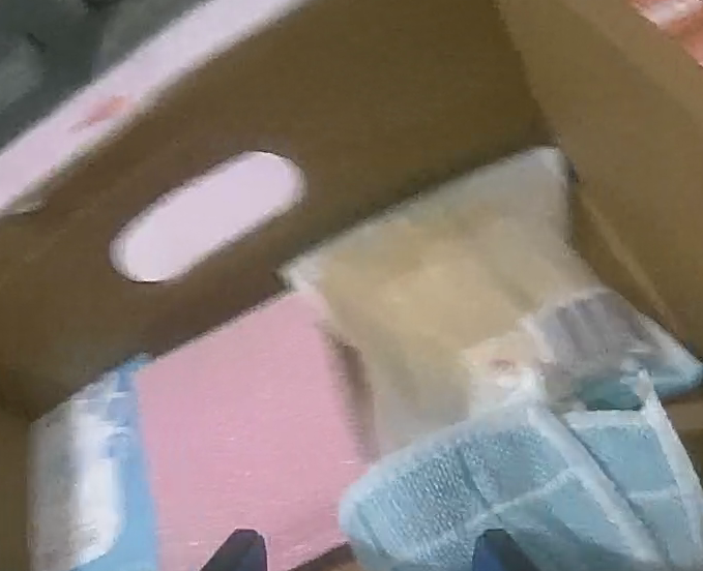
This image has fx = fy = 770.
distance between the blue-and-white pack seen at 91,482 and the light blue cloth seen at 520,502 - 21.9 cm
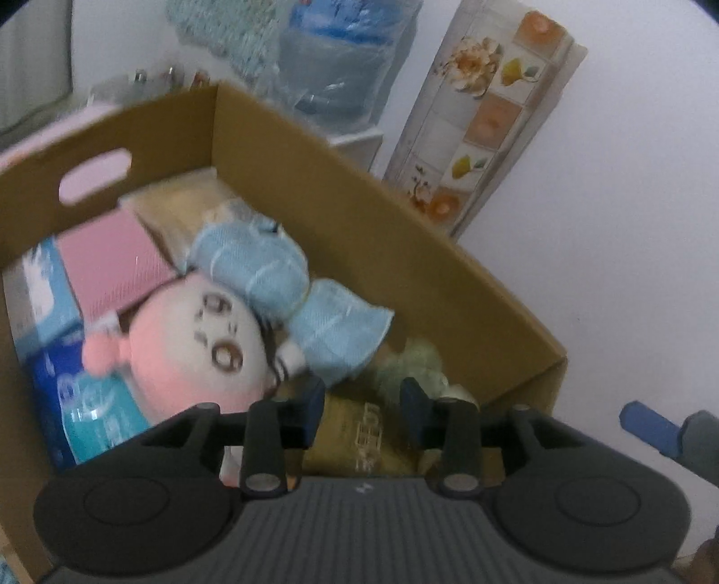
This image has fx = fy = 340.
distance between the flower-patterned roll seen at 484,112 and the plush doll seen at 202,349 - 52.5 cm
